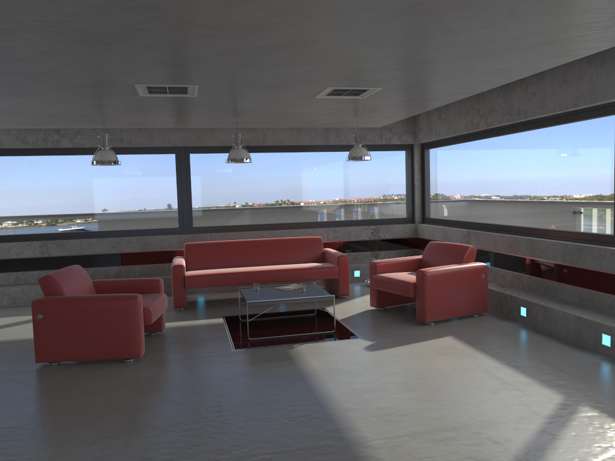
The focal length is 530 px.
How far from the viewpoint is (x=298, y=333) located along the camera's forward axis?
6182 mm

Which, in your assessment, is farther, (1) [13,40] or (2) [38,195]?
(2) [38,195]

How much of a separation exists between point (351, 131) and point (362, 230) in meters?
1.82

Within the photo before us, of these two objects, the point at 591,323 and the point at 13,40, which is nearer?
the point at 13,40

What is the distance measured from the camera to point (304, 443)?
3471 mm

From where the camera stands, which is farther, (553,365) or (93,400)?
(553,365)

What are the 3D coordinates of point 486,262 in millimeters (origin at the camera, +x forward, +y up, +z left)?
(7704, -456, -2593)

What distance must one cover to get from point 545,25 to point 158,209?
7058 millimetres

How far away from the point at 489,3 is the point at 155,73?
266 cm

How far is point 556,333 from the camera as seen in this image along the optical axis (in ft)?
18.8

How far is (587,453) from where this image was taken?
3.24 meters

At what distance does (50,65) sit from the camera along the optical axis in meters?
3.98

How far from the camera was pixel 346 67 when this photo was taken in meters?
4.35

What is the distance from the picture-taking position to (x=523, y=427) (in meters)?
3.61

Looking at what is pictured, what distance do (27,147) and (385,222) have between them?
6.21m

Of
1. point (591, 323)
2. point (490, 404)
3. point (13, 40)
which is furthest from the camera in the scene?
point (591, 323)

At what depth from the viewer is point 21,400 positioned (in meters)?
4.36

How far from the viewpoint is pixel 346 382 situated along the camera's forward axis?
455 centimetres

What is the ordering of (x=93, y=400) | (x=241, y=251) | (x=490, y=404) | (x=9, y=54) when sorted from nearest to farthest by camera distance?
(x=9, y=54)
(x=490, y=404)
(x=93, y=400)
(x=241, y=251)

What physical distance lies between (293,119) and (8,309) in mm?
5156

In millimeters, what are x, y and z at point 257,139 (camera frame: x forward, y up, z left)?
(9232, 1577, 869)

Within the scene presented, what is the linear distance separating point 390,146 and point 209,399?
6.74m

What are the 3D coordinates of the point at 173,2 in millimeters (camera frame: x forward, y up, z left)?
(2757, 1183, 695)
